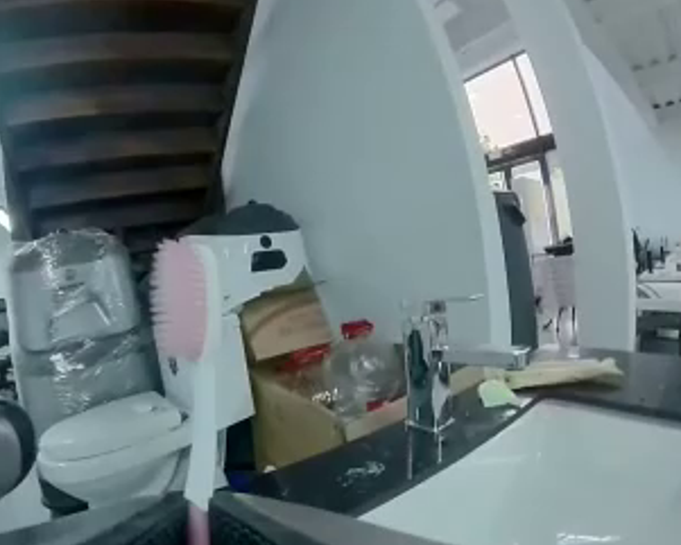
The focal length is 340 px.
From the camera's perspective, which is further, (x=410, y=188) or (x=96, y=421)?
(x=410, y=188)

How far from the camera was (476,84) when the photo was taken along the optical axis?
6690 millimetres

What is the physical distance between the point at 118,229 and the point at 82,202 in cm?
32.6

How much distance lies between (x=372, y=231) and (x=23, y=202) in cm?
194.1

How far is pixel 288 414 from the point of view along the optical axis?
895 mm

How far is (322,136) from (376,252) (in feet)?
1.807

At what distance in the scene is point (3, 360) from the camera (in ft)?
8.009

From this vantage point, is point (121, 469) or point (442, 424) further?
point (121, 469)

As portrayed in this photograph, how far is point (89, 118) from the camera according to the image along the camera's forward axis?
1.422 m

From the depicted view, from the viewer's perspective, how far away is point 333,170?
1.474 m

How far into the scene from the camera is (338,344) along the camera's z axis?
1273 millimetres

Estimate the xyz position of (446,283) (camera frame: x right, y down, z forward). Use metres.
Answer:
(0.335, 0.031, 1.148)

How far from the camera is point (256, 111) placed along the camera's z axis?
1.850m

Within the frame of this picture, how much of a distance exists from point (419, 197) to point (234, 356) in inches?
30.69

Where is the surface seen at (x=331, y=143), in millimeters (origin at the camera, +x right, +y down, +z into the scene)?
(-18, -533, 1463)

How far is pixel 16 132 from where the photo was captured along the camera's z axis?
1.217 metres

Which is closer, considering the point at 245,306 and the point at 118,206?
the point at 245,306
